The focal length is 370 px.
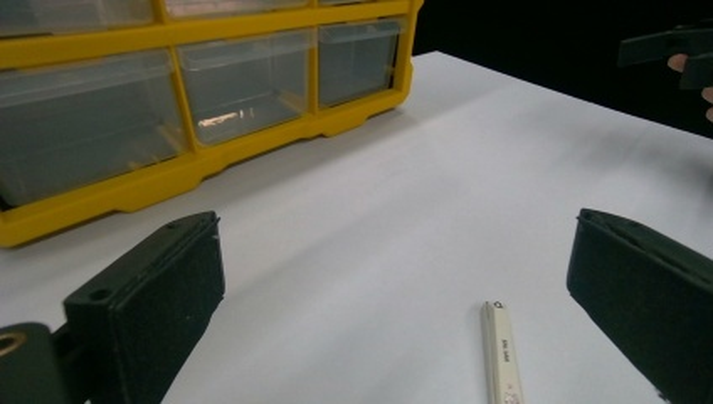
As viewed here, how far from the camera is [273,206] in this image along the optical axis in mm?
286

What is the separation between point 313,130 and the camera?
14.06 inches

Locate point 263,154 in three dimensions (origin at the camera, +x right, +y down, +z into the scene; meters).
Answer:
(-0.088, -0.045, 0.343)

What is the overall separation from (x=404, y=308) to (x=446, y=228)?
0.085 metres

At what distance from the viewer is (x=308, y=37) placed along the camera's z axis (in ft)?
1.003

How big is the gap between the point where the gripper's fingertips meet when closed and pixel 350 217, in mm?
168

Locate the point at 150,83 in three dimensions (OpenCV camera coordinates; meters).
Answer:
(-0.139, -0.080, 0.245)

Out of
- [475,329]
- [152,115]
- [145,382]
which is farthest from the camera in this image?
[152,115]

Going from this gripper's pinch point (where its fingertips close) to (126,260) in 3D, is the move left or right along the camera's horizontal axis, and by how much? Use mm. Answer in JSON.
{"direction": "left", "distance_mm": 53}

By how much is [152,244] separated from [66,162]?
0.217 metres

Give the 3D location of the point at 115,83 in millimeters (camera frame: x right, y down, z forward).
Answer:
(-147, -73, 221)

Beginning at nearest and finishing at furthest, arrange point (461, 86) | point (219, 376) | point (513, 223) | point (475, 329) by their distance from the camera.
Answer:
point (219, 376), point (475, 329), point (513, 223), point (461, 86)

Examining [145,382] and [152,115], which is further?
[152,115]

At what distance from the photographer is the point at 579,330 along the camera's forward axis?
0.217m

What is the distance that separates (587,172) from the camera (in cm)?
36.2

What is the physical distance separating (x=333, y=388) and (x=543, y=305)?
0.141 metres

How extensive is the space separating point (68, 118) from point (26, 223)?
2.70 inches

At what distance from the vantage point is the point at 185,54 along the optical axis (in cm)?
24.3

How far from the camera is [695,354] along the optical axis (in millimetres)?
63

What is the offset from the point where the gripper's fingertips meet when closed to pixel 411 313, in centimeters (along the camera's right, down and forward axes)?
(2.3, 5.9, 10.4)

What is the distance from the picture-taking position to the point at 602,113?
19.05 inches

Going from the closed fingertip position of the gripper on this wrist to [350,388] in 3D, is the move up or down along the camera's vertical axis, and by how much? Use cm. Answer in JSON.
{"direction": "down", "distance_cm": 8.5}

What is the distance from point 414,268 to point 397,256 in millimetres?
14

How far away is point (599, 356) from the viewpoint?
20.5cm

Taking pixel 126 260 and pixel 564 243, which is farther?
pixel 564 243

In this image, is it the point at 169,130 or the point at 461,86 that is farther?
the point at 461,86
